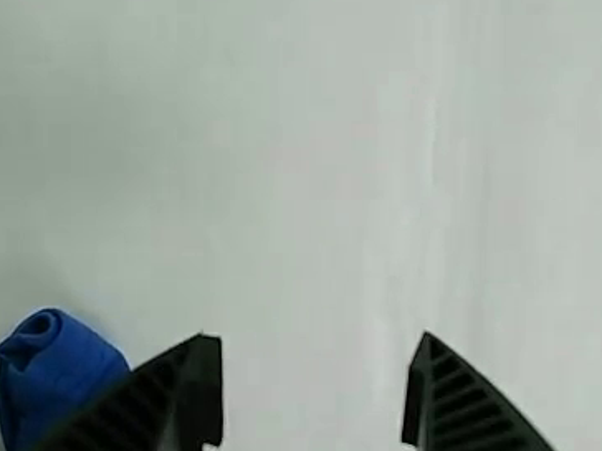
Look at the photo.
From the viewpoint of this photo, pixel (563, 438) is 8.7in away.
The distance from the camera to pixel (156, 337) is 9.2in.
The distance between the lens and pixel (420, 286) is 8.8in.
The distance from pixel (156, 337) to pixel (420, 286) is 3.3in.
